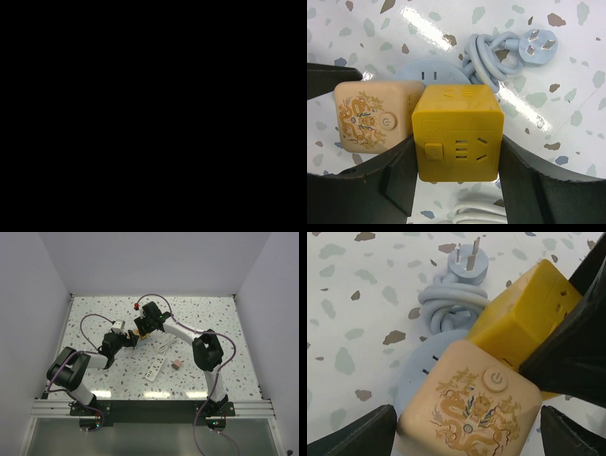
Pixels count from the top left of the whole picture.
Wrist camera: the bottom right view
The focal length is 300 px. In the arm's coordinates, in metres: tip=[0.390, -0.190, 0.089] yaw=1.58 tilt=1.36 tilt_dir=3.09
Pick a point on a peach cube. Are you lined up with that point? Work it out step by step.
Peach cube: at (464, 414)
Where the gripper would land if lowered vertically: (467, 412)
Error right in the picture ≈ -0.005 m
Error up in the picture ≈ -0.005 m
Picture right, in the arm's axes = (cos(yaw), sin(yaw)) = (cos(1.58), sin(1.58)) = (-0.009, 1.000)
Picture up, in the arm's axes = (-sin(yaw), cos(yaw)) = (-1.000, -0.009)
Move = error right × picture right + error up × picture up = -0.005 × (-0.009, 1.000) + (-0.005) × (-1.000, -0.009) = (0.005, -0.005) m
Goal = tip + move = (0.390, -0.190) + (0.005, -0.005) = (0.395, -0.195) m
Length of the move = √(0.005² + (-0.005)²) = 0.007 m
Lined up (within 0.02 m)? 0.007 < 0.02, so yes
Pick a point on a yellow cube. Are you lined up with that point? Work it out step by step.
Yellow cube: at (529, 314)
Where the gripper would land if lowered vertically: (467, 412)
Error right in the picture ≈ 0.024 m
Error up in the picture ≈ 0.046 m
Picture right, in the arm's axes = (cos(yaw), sin(yaw)) = (cos(1.58), sin(1.58)) = (-0.009, 1.000)
Picture up, in the arm's axes = (-sin(yaw), cos(yaw)) = (-1.000, -0.009)
Move = error right × picture right + error up × picture up = 0.024 × (-0.009, 1.000) + 0.046 × (-1.000, -0.009) = (-0.046, 0.024) m
Goal = tip + move = (0.390, -0.190) + (-0.046, 0.024) = (0.344, -0.166) m
Length of the move = √((-0.046)² + 0.024²) = 0.052 m
Lined up (within 0.02 m)? 0.052 ≥ 0.02, so no
